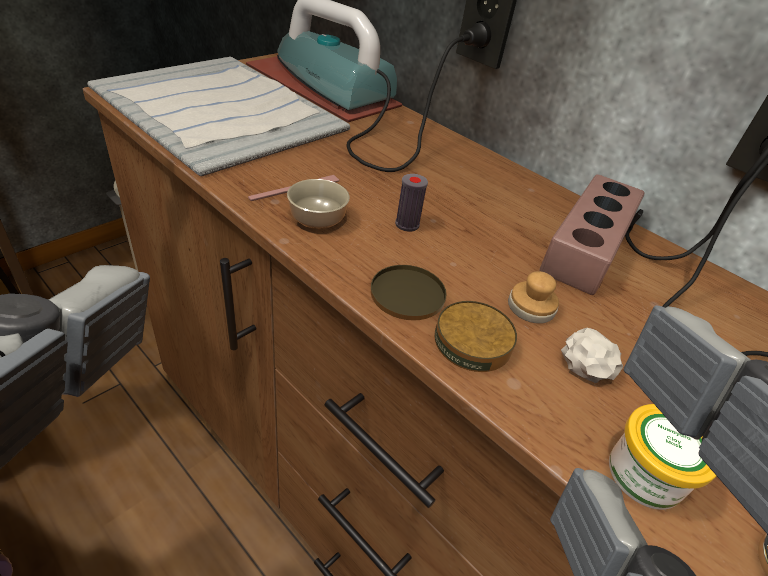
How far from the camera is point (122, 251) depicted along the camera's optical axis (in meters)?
1.78

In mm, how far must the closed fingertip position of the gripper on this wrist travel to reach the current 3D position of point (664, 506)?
382

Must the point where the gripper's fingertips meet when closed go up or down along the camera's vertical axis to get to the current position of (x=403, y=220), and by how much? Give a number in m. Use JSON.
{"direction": "up", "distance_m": 0.106}

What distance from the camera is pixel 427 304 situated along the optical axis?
570 mm

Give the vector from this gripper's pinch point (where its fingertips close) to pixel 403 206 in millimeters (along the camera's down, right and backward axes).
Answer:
(-123, 25, -506)

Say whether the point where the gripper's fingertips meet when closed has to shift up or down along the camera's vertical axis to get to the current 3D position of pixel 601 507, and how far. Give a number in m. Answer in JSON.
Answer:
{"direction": "down", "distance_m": 0.038}

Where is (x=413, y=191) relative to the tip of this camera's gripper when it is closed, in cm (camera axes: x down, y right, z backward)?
(-13.7, 3.7, -48.6)

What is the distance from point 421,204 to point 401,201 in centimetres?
2.6

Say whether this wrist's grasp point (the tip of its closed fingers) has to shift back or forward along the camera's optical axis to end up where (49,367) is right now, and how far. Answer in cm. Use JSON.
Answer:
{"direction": "back", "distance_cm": 4.5}

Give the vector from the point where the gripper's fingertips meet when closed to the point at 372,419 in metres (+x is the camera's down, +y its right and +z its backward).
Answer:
(0.141, -0.013, -0.503)

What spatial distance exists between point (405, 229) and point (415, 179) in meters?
0.07

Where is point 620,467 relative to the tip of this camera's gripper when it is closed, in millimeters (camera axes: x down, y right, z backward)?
(125, 193, -281)

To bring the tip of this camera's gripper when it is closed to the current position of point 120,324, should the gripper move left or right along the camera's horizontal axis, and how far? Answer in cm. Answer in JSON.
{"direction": "left", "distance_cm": 6.2}

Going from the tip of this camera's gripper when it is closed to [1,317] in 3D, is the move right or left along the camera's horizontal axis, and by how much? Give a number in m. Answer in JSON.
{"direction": "left", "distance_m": 0.072}

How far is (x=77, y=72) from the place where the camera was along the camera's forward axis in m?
1.47

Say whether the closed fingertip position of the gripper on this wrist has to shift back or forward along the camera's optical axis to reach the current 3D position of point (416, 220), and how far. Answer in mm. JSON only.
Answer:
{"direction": "forward", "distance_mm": 519}

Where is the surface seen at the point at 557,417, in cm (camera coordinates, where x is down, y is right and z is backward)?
(11.8, 15.8, -47.8)

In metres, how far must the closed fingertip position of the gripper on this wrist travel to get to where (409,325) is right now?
0.40

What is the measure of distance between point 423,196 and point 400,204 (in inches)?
1.22

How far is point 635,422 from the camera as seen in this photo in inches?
16.46
